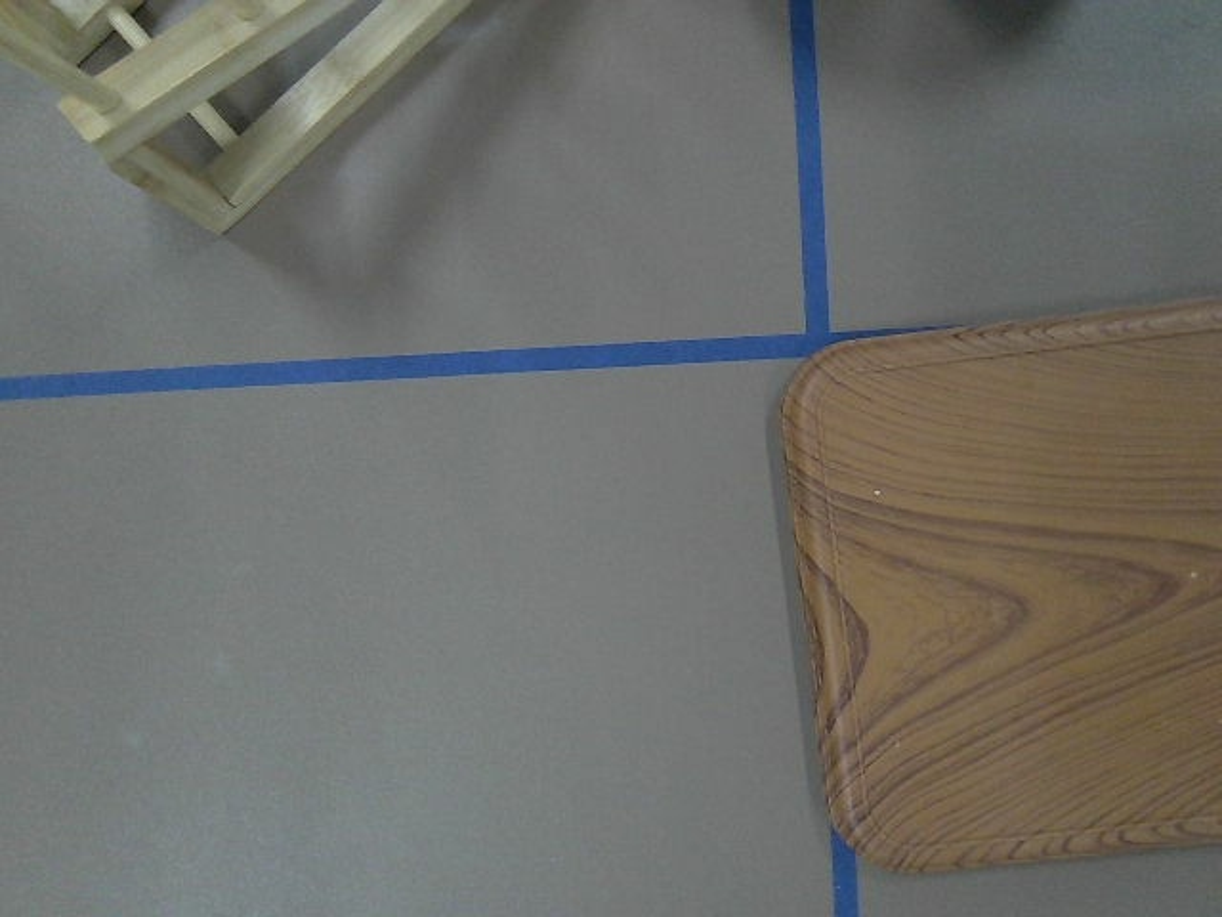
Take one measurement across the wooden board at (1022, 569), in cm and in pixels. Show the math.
True span ≈ 21.2 cm
Opposite edges: (998, 324), (1051, 857)
Span in the image = sqrt((1051 - 998)^2 + (857 - 324)^2) = 536 px
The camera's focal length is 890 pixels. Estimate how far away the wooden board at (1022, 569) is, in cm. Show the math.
Distance = focal length * true span / span in the image = 890 * 21.2 / 536 = 35.2 cm
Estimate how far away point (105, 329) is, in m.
0.386
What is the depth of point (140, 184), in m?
0.319
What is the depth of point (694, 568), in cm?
37.2
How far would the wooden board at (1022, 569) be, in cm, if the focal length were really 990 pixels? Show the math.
Distance = focal length * true span / span in the image = 990 * 21.2 / 536 = 39.2 cm
